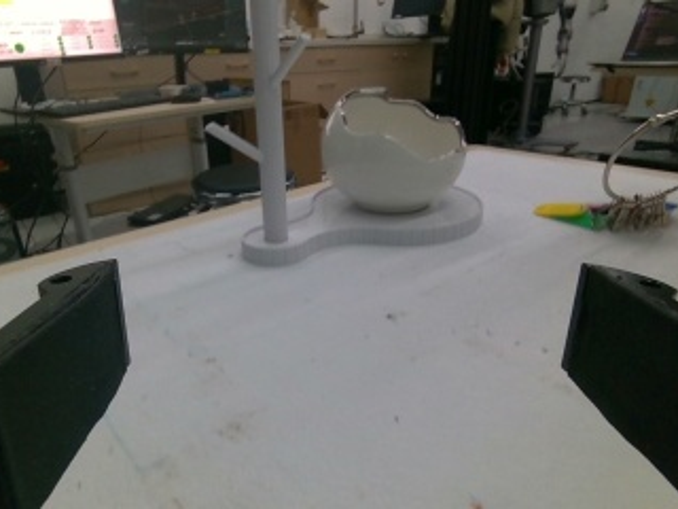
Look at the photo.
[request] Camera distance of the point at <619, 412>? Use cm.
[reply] 8.4 cm.
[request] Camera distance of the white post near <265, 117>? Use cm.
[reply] 34.0 cm.
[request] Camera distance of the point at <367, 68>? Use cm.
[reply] 311.2 cm.
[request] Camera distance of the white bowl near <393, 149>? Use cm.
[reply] 39.1 cm.
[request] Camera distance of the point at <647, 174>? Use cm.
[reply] 60.6 cm.
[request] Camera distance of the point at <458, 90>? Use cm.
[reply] 180.8 cm.
